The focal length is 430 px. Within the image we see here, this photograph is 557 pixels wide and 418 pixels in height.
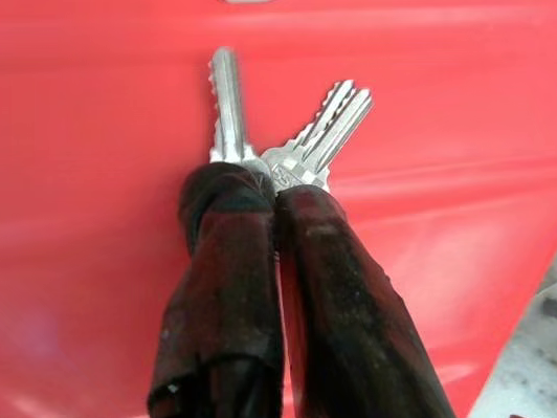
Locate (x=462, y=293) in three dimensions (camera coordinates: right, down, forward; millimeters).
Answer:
(59, 27, 139)

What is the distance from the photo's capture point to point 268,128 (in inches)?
4.40

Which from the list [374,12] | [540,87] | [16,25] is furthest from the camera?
[540,87]

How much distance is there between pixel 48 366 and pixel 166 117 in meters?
0.071

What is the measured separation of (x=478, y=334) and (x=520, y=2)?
4.21 inches

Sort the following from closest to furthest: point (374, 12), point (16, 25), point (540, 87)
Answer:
point (16, 25), point (374, 12), point (540, 87)

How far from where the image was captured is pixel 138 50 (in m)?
0.099

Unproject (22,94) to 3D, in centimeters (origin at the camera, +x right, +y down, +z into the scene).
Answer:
(-5.9, -2.6, 9.3)

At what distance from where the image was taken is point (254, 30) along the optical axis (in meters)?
0.106

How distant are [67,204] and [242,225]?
2.13 inches

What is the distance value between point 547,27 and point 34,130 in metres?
0.151

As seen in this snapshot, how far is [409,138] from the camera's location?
0.124 meters

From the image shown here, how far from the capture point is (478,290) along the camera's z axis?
141 millimetres

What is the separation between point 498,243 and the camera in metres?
0.139

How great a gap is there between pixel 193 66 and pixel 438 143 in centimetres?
7.5

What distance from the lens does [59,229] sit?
100 mm

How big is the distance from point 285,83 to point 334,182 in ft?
0.103

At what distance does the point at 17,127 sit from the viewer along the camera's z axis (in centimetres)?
9.4

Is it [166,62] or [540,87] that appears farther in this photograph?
[540,87]

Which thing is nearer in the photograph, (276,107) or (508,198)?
(276,107)

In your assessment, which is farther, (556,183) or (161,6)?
(556,183)

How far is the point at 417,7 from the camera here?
4.66 inches

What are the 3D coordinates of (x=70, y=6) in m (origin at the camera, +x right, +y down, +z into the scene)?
(-0.048, -0.047, 0.093)
